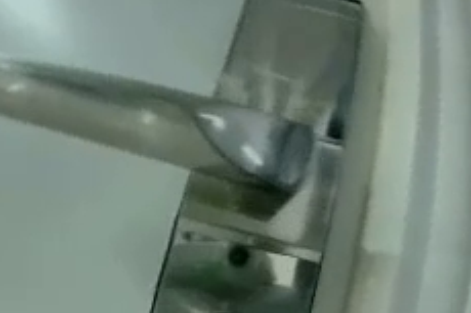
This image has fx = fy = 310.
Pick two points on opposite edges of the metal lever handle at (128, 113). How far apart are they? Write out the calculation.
Physical size ≈ 2.0 cm
Endpoints: (119, 148), (137, 83)
Size in the image = sqrt((137 - 119)^2 + (148 - 83)^2) = 67 px
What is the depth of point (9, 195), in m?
0.151
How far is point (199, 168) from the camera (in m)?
0.089
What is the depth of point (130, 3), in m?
0.177
